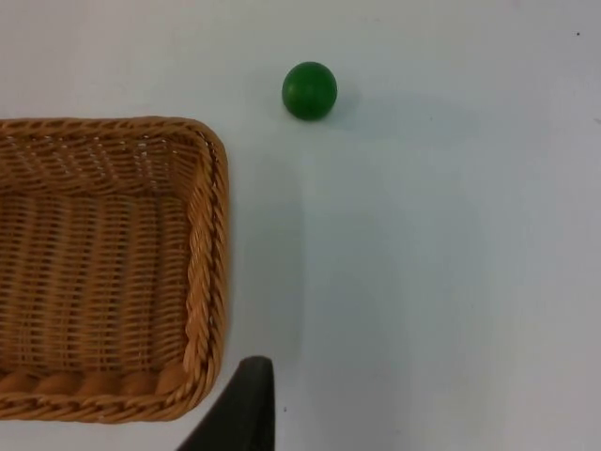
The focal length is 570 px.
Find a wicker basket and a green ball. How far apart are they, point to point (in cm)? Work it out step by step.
Wicker basket: at (114, 206), depth ≈ 41.6 cm
Green ball: at (310, 89), depth ≈ 43.1 cm
Offset in the image plane ≈ 16.8 cm
Depth offset = 43.1 - 41.6 = 1.5 cm
Total distance = √(offset in the image plane² + depth offset²) = √(16.8² + 1.5²) = 16.9 cm
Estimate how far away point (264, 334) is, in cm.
39.2
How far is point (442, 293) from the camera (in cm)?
40.7
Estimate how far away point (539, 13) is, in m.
0.52
